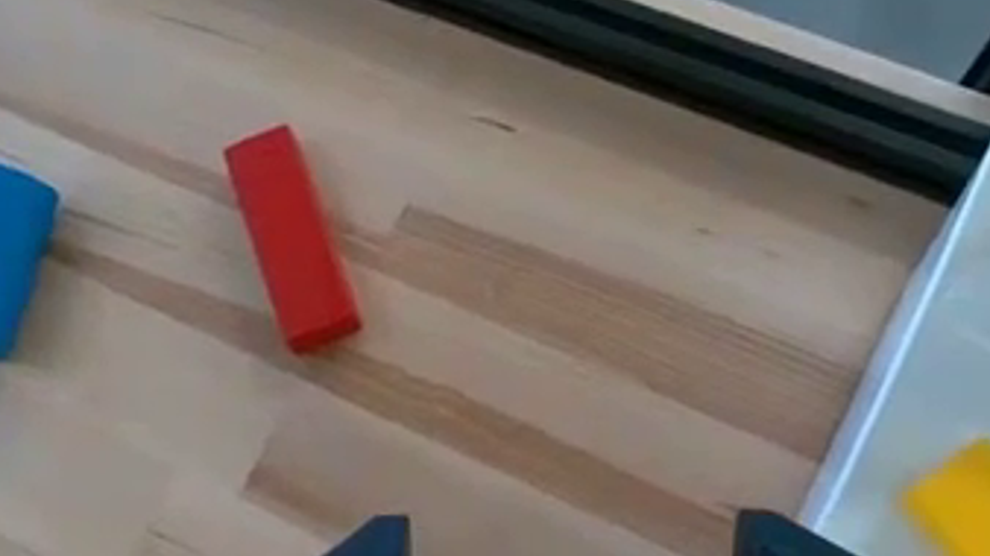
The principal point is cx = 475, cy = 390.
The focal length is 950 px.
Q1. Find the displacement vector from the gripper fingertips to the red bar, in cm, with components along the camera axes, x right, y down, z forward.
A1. (-7.7, -7.0, 21.0)

